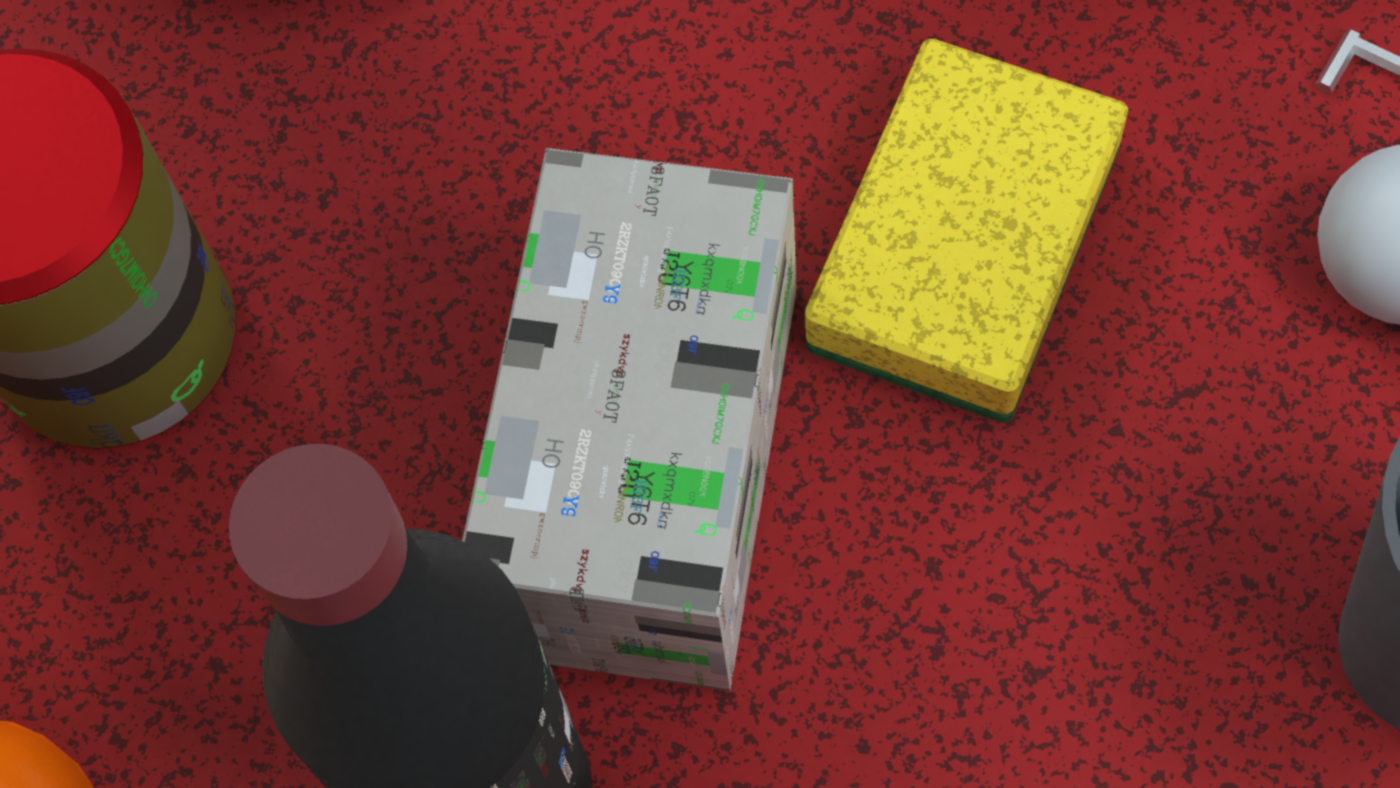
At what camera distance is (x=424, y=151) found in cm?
71.8

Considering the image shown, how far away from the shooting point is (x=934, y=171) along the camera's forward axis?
67.6 cm

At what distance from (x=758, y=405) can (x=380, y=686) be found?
0.172 m

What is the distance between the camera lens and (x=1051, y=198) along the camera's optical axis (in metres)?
0.671

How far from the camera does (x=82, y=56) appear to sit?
2.418ft

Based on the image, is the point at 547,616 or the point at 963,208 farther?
the point at 963,208

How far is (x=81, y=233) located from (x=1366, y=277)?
34.5 centimetres

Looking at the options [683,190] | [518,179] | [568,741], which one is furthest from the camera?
[518,179]

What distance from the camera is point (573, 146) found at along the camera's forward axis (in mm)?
716

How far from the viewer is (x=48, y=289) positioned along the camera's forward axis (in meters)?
0.588

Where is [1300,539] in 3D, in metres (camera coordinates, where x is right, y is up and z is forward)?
(0.169, -0.041, 0.657)

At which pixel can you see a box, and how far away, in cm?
(638, 411), 60.3 cm

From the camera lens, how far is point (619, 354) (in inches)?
23.99

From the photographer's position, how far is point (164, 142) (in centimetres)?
72.4

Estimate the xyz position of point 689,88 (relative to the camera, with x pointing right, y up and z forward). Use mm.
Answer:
(-3, 94, 721)

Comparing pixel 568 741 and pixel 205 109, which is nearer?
pixel 568 741

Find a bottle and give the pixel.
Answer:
(393, 639)

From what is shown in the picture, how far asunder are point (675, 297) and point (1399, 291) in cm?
20.2

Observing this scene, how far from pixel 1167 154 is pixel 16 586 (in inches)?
14.24
